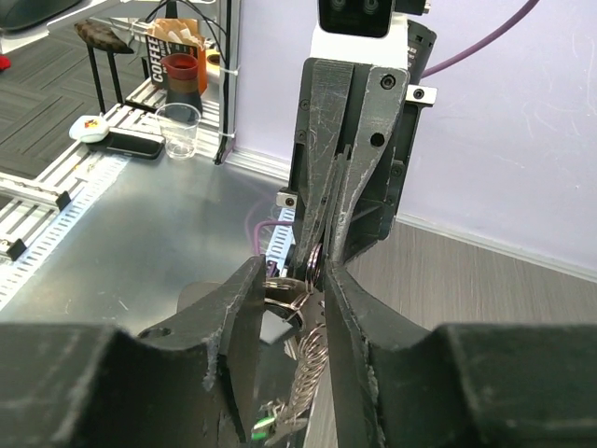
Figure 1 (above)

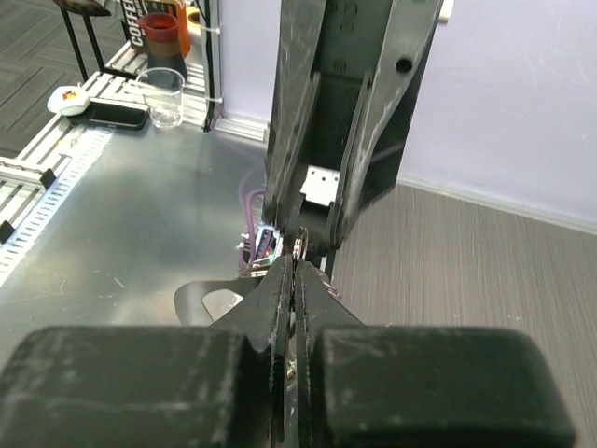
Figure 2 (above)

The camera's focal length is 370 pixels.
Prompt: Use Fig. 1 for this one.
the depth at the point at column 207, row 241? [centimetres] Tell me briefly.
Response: Approximately 66.5 centimetres.

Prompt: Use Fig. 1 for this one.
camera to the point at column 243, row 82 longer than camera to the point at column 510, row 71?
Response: yes

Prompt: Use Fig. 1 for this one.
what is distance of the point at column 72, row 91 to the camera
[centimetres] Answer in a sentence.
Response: That's 208.3 centimetres.

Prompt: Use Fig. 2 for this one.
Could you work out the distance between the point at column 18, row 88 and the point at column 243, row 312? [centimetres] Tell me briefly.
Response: Roughly 235.8 centimetres.

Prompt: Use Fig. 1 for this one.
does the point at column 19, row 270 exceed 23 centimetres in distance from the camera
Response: yes

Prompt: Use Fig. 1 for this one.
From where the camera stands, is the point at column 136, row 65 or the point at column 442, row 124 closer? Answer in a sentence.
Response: The point at column 442, row 124 is in front.

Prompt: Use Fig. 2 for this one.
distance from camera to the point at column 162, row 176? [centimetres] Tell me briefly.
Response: Roughly 67.9 centimetres from the viewpoint.

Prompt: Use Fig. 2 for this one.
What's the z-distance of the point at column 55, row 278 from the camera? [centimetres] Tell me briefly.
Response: Looks like 54.3 centimetres.

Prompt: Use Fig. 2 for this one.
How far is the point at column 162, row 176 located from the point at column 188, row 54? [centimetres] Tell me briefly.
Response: approx 38.1 centimetres

